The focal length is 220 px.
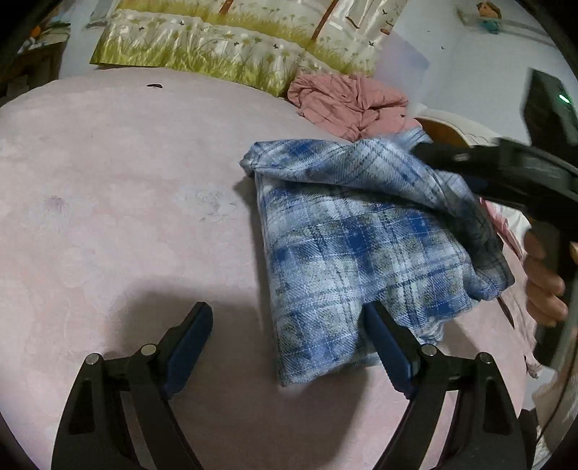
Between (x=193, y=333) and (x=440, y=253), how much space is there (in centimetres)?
14.6

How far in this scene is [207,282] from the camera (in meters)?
0.145

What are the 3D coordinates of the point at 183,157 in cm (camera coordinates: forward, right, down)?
(24.5, -13.4, -11.0)

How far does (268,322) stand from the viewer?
145 millimetres

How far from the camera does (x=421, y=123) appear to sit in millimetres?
1089

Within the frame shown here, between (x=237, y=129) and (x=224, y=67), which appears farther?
(x=224, y=67)

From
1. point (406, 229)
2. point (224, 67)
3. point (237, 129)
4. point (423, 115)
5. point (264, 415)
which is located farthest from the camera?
point (423, 115)

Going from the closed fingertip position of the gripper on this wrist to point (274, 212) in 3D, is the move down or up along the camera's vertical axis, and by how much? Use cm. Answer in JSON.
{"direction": "up", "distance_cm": 5.8}

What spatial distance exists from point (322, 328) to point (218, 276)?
0.275ft

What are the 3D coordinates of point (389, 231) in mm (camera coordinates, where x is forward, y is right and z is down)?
(129, 63, -8)

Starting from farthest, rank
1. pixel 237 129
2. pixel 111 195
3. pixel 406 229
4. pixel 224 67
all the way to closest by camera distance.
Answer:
1. pixel 224 67
2. pixel 237 129
3. pixel 111 195
4. pixel 406 229

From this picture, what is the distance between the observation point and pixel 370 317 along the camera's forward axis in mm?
106

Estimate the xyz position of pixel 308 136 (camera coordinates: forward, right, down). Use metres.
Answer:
(0.604, 0.059, -0.317)

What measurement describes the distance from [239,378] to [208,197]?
0.168 metres

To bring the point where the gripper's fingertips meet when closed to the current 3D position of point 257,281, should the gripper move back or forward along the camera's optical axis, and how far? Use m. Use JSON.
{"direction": "forward", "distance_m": 0.035}

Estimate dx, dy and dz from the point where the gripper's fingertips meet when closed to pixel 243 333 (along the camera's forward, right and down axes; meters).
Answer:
(0.001, -0.029, 0.023)

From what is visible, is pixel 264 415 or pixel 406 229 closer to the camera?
pixel 264 415

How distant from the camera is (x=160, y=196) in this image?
18.2 cm

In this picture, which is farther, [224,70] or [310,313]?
[224,70]

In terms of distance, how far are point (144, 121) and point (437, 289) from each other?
449mm

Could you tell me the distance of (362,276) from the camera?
125 mm

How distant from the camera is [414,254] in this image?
4.76 inches

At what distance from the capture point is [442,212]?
12.4cm

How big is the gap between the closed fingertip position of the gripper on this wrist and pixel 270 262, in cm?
2.9

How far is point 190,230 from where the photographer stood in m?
0.171

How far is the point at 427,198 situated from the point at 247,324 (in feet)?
0.466

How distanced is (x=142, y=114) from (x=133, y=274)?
0.366 metres
